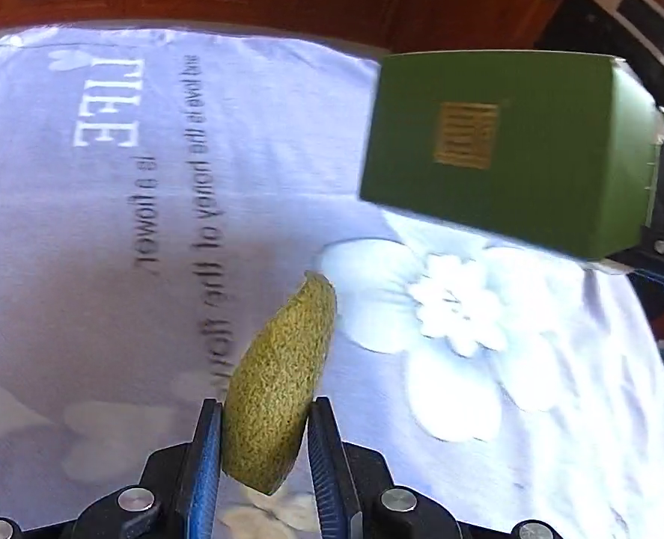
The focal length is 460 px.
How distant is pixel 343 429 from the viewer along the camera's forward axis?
0.201m

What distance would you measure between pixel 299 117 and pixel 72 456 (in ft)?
0.857

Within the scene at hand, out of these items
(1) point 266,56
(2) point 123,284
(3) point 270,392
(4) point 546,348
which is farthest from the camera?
(1) point 266,56

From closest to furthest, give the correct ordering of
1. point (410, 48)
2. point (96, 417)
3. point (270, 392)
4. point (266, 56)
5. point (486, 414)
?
1. point (270, 392)
2. point (96, 417)
3. point (486, 414)
4. point (266, 56)
5. point (410, 48)

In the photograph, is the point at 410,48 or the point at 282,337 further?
the point at 410,48

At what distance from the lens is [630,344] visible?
0.320 metres

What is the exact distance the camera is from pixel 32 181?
8.35 inches

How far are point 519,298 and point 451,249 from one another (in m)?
0.058

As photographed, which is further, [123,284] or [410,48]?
[410,48]

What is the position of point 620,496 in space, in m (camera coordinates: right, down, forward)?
(0.200, 0.143, 0.235)

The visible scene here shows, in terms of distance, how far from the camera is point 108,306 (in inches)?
7.52

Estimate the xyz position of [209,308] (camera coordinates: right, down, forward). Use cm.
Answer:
(-5.7, 1.8, 20.9)

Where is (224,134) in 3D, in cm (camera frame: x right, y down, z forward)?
(-6.7, -8.7, 28.2)

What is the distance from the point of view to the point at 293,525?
168mm

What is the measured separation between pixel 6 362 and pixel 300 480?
0.454ft

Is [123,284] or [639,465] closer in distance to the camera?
[123,284]

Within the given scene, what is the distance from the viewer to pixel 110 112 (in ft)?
0.853

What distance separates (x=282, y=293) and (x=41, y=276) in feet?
0.392

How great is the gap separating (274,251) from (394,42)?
1362mm

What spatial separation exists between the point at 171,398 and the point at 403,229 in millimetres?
174

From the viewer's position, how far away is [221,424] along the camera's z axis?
0.112m

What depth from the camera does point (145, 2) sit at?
1.030 m

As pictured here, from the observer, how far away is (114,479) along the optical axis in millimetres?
152
